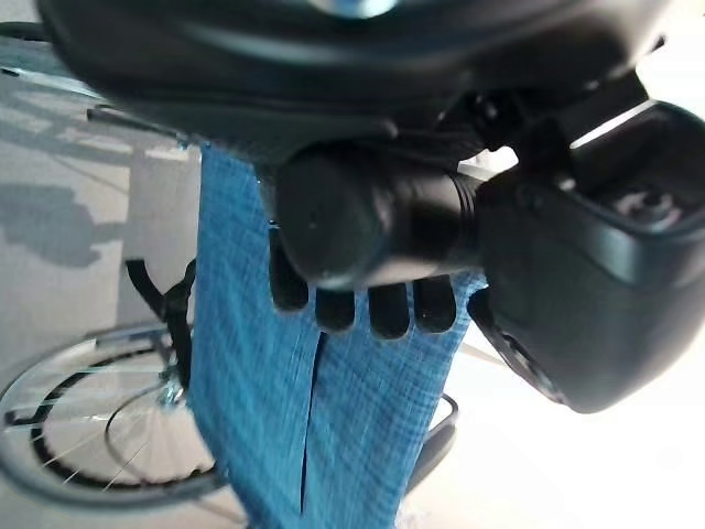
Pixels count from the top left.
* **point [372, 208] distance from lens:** 6.3 centimeters
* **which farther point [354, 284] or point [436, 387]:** point [436, 387]
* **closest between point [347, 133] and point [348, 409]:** point [347, 133]
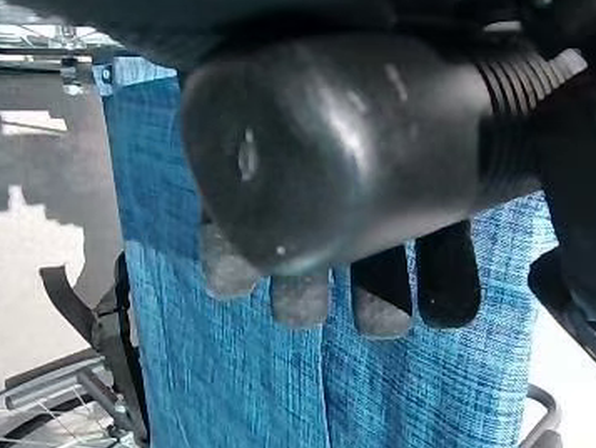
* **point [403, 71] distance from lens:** 6.7 centimeters
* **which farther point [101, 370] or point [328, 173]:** point [101, 370]
